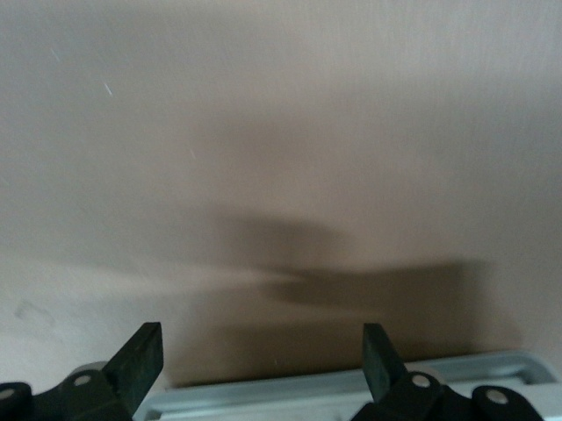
Q1. The spot at x=509, y=180 — depth? Tell me briefly.
A1. Depth: 16.9 cm.

Q2. How far from the camera would you say the spot at x=8, y=288 is? Answer in a sentence.
A2. It's 21.8 cm away.

Q3. What's the depth to the spot at x=493, y=54? Tell me briefly.
A3. Depth: 14.2 cm.

Q4. How far away does the spot at x=260, y=240 sit from the point where this was shot? Answer in a sentence.
A4. Its depth is about 19.2 cm.

Q5. Estimate the distance between the camera and the spot at x=523, y=379. Tell me briefly.
A5. Estimated at 21.0 cm.

Q6. Determine whether the spot at x=251, y=399 or the spot at x=409, y=199 is closer to the camera. Answer in a sentence.
A6. The spot at x=409, y=199 is closer.

